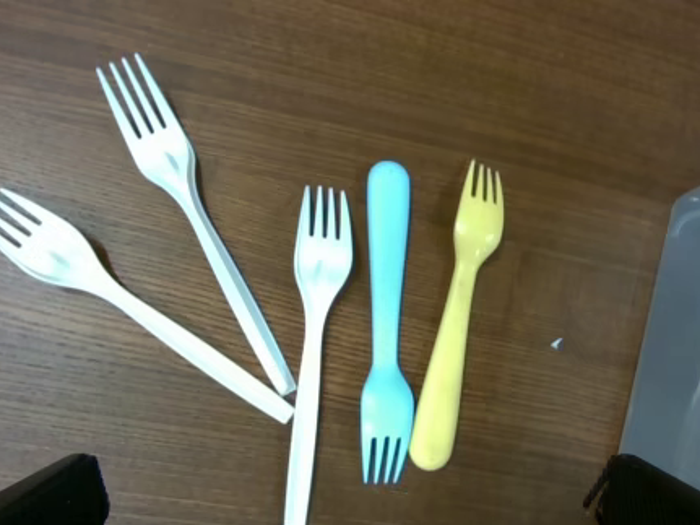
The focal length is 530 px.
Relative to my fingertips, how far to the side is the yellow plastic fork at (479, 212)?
2.5 inches to the right, approximately.
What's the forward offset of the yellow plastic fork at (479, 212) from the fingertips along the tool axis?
7.4 inches more.
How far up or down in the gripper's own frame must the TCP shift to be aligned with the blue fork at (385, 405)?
It's 3.3 inches down.
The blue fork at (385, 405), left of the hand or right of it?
For the blue fork at (385, 405), it's right.
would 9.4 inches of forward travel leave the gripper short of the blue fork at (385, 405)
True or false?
False
